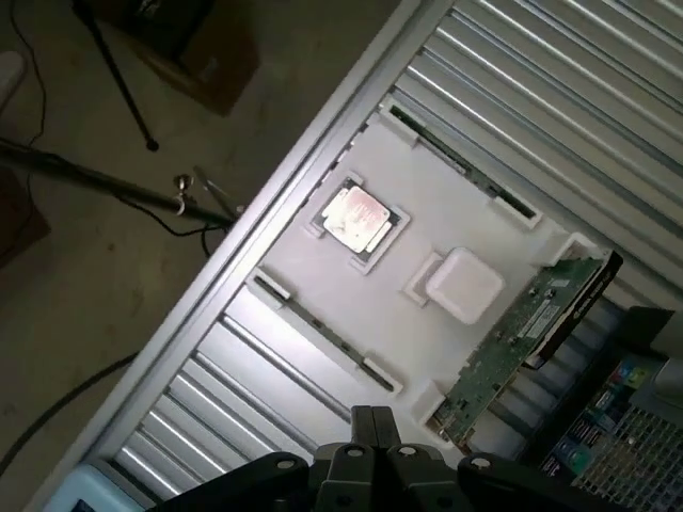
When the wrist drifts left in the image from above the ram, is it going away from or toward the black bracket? away from
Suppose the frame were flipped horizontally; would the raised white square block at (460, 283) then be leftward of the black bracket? no
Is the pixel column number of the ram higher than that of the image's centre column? yes
